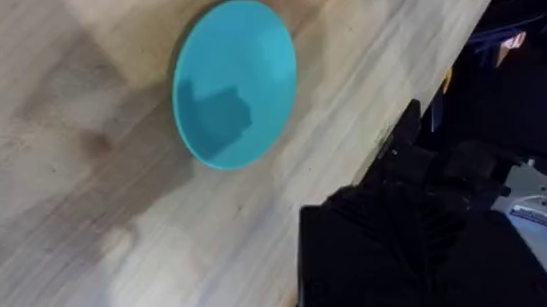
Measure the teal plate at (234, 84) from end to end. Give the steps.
Real size ≈ 11.2 cm
Edge pixels: (234, 0), (234, 168)
Size in the image = 168 − 0 = 168 px
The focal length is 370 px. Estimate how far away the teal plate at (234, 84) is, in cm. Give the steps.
Depth = focal length × real size / size in the image = 370 × 11.2 / 168 = 24.7 cm
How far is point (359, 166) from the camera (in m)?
0.47
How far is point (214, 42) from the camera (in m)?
0.22
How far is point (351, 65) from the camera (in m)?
0.37
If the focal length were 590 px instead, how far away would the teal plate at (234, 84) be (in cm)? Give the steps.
Depth = focal length × real size / size in the image = 590 × 11.2 / 168 = 39.3 cm
